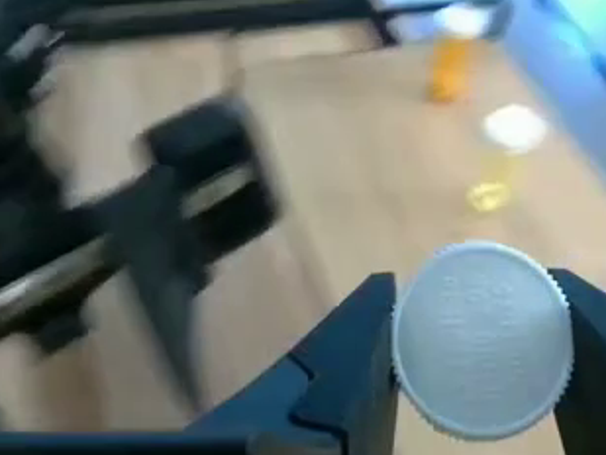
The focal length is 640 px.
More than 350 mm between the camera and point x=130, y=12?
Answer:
yep
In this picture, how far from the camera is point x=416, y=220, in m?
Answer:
It's roughly 0.352 m from the lens.
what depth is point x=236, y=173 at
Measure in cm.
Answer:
It's 25.2 cm away.
